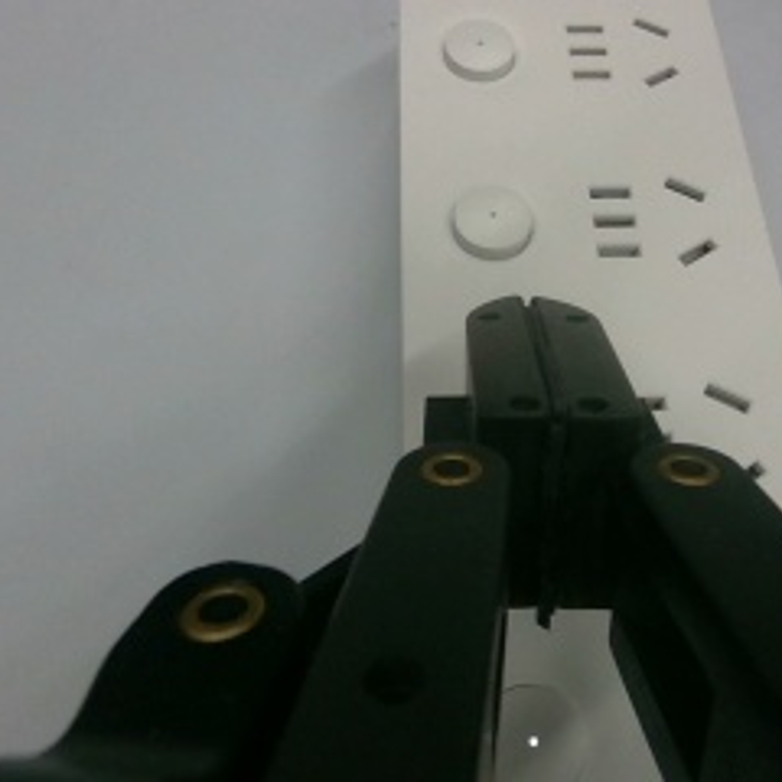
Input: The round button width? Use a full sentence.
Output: Edge to edge, the round button spans 1.5 centimetres.
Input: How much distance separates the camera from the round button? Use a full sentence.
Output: In camera coordinates, the round button has a depth of 13.1 centimetres.
